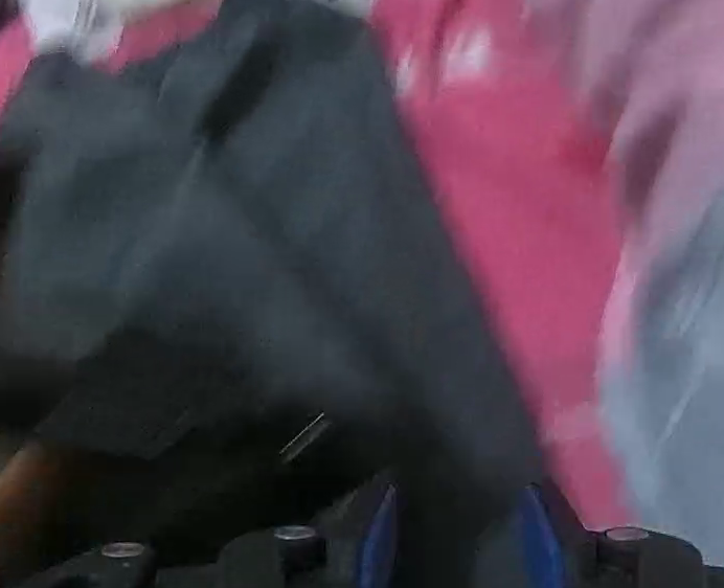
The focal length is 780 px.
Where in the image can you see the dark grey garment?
(275,235)

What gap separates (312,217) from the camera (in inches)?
15.26

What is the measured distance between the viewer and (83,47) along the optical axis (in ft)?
1.84

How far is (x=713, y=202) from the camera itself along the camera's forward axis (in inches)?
7.80

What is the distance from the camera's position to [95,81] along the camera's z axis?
0.51 meters

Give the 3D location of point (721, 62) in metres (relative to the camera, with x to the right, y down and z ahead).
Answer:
(0.095, -0.065, 0.189)

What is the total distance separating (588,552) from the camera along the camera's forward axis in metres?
0.09

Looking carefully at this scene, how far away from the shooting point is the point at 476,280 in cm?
33.2

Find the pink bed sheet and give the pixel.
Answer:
(516, 173)

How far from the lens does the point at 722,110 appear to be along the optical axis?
0.19 metres

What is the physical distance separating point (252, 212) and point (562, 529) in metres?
0.31

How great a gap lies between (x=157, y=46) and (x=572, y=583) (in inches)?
21.35

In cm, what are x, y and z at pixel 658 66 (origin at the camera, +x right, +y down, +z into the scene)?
(8.7, -6.9, 21.4)

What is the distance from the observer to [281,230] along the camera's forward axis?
388 mm
